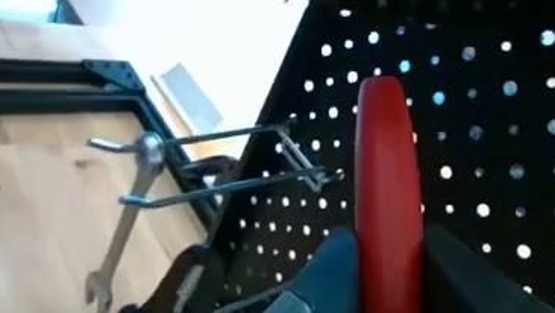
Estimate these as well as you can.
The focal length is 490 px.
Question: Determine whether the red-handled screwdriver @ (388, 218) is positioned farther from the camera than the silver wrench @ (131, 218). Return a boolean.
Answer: False

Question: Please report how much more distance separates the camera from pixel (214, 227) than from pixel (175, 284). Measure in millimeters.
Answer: 166

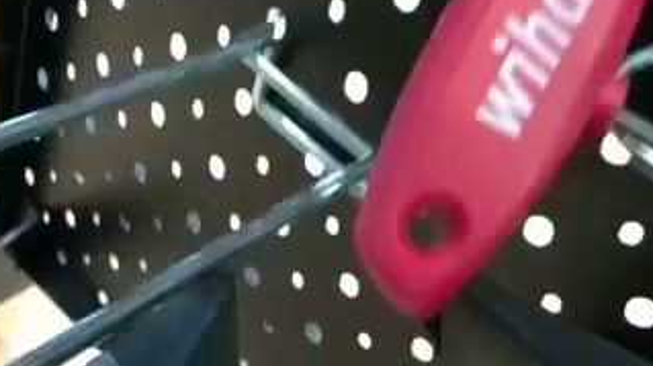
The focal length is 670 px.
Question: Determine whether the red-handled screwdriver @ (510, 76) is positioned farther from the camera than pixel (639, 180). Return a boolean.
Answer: False

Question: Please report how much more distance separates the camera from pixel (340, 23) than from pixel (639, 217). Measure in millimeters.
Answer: 22

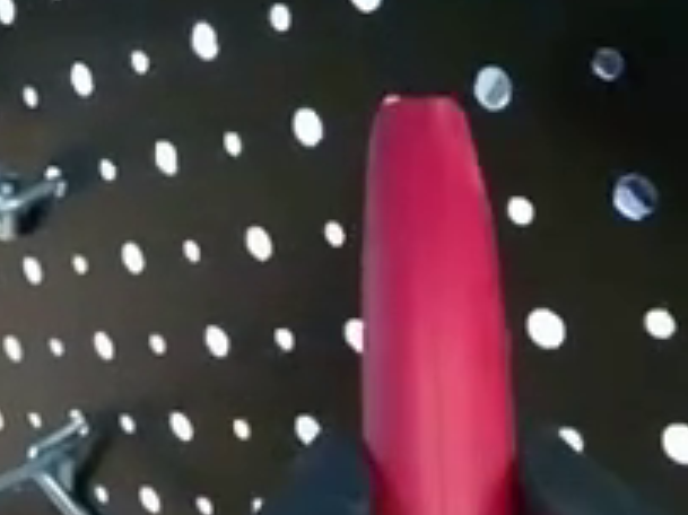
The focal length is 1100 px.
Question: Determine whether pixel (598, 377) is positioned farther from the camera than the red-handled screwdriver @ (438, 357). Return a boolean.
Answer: True

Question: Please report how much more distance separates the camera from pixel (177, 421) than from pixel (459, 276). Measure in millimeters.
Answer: 124

